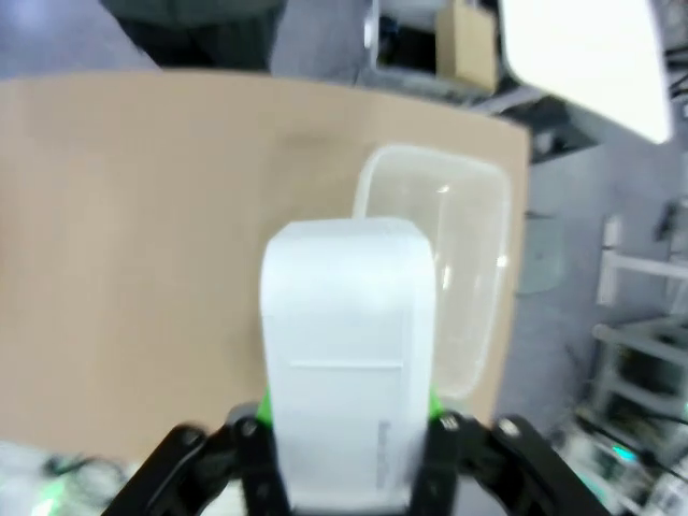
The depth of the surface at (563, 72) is 63 centimetres.
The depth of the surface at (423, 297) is 10 centimetres.
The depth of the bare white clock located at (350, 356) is 10 centimetres.
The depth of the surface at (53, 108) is 41 centimetres.
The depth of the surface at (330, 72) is 140 centimetres.
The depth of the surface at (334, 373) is 10 centimetres.
